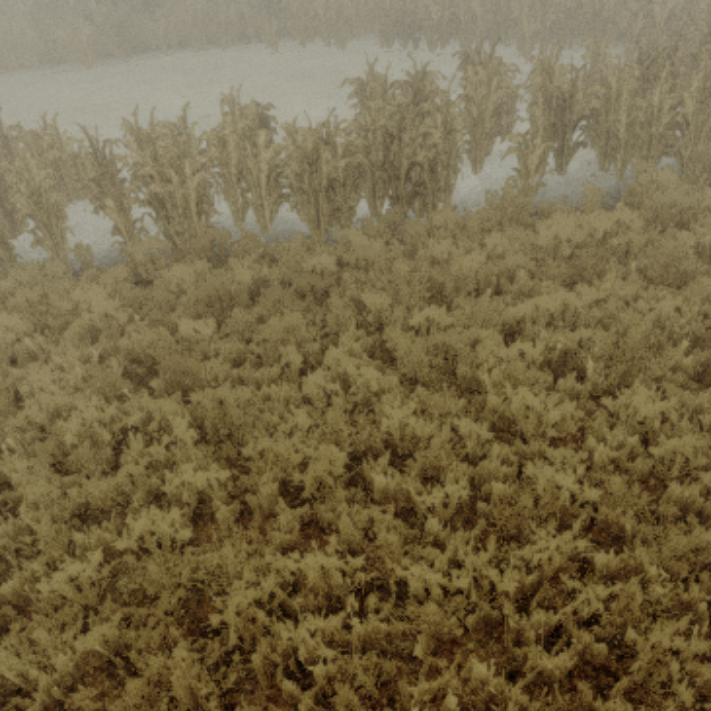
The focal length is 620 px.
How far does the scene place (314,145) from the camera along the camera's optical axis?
10.0m

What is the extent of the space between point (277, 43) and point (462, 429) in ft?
70.6

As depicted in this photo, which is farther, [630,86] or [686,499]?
[630,86]

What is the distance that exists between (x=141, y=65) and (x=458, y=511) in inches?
961

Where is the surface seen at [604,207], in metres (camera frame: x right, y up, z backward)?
(4.25, 2.45, -11.03)

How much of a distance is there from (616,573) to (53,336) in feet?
24.7

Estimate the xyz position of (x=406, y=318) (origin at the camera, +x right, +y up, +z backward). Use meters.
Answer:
(0.65, 0.44, -8.17)

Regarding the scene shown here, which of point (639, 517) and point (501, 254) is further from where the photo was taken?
point (501, 254)

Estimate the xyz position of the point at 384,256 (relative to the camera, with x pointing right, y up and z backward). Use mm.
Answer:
(414, 1362, -9084)

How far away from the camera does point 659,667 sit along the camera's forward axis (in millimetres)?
4251

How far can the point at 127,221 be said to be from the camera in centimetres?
1010

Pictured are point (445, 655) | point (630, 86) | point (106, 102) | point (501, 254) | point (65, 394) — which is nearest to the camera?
point (445, 655)

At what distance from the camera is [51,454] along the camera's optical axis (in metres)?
6.80

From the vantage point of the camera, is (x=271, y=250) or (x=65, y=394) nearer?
(x=65, y=394)

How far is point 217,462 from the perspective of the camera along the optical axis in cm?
641

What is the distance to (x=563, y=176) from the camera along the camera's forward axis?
12.5 metres

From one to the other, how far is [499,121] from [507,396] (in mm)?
8087

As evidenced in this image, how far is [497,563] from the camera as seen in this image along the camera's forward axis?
17.2ft

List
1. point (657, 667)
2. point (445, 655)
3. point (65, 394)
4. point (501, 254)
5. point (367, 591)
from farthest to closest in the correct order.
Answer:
point (501, 254) > point (65, 394) > point (367, 591) > point (445, 655) > point (657, 667)

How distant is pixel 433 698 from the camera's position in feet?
14.5

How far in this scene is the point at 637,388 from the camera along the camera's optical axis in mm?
6532

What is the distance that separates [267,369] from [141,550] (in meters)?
2.59

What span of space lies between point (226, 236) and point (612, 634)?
781 cm
